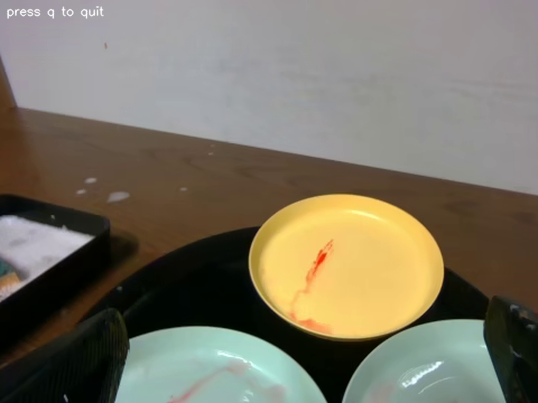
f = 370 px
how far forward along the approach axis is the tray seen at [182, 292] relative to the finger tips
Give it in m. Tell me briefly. Estimated 0.20 meters.
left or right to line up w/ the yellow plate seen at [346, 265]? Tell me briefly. The yellow plate seen at [346, 265]? right.
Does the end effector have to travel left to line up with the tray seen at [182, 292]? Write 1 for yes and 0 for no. 1
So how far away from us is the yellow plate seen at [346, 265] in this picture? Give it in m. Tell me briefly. 0.35 meters or so.
